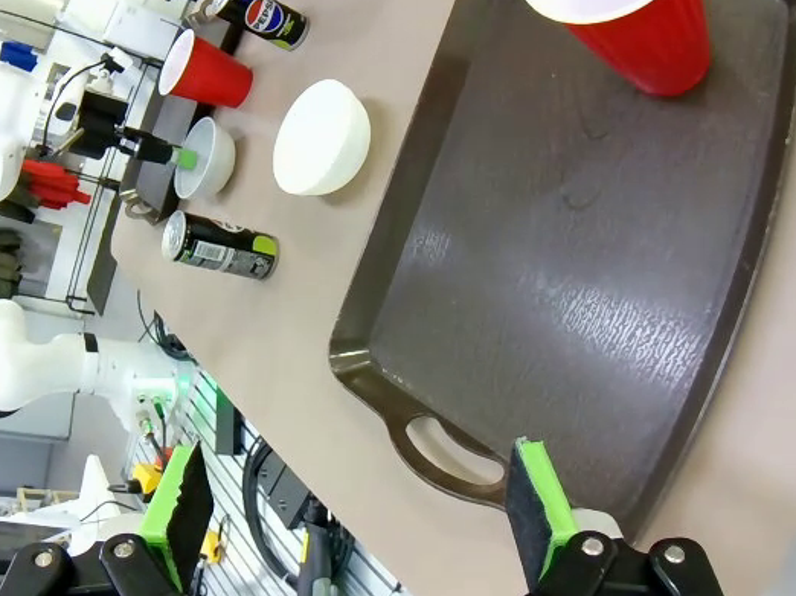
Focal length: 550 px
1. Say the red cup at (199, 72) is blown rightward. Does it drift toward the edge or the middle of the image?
the middle
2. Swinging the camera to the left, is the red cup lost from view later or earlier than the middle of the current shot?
later
